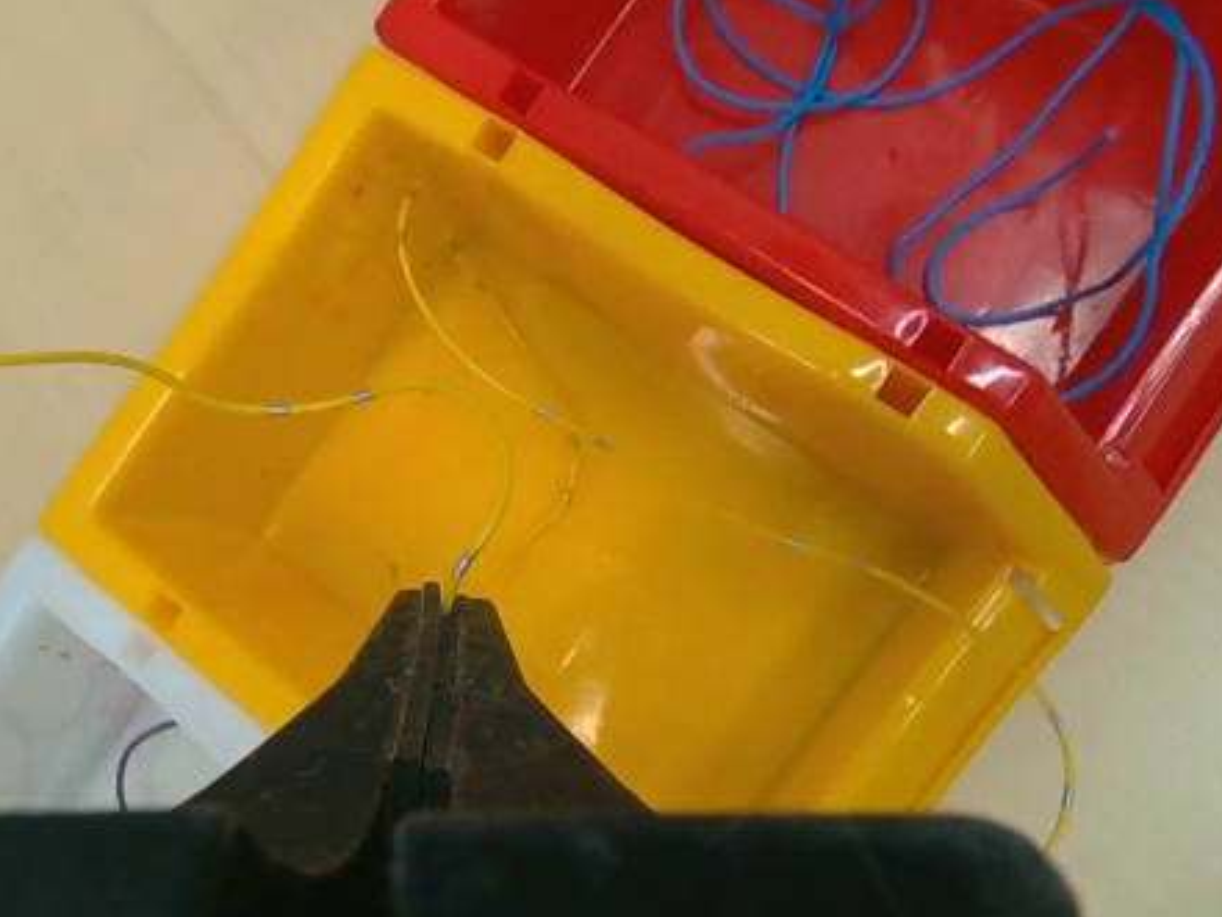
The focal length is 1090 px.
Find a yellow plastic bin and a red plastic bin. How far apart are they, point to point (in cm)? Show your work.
Yellow plastic bin: at (707, 549), depth ≈ 26.2 cm
Red plastic bin: at (533, 6), depth ≈ 23.8 cm
Offset in the image plane ≈ 12.8 cm
Depth offset = 26.2 − 23.8 = 2.4 cm
Distance = √(offset in the image plane² + depth offset²) = √(12.8² + 2.4²) = 13.0 cm
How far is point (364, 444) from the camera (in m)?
0.283
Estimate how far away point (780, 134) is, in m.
0.264
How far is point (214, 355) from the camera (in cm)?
21.6
